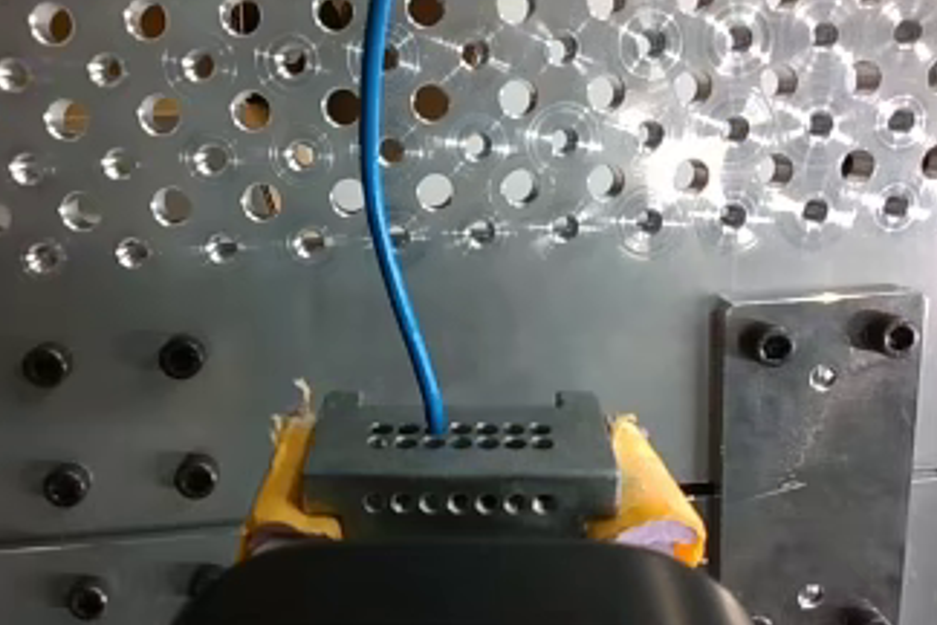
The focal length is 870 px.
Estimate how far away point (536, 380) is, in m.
0.215
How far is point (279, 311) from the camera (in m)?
0.206
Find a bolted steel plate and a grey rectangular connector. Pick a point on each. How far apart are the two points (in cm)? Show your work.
Bolted steel plate: pixel (822, 438), depth: about 21.9 cm
Grey rectangular connector: pixel (467, 461), depth: about 11.4 cm
Difference in the image plane: about 9.2 cm
Depth difference = 21.9 - 11.4 = 10.5 cm
Distance = sqrt(difference in the image plane^2 + depth difference^2) = sqrt(9.2^2 + 10.5^2) = 14.0 cm
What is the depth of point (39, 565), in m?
0.217
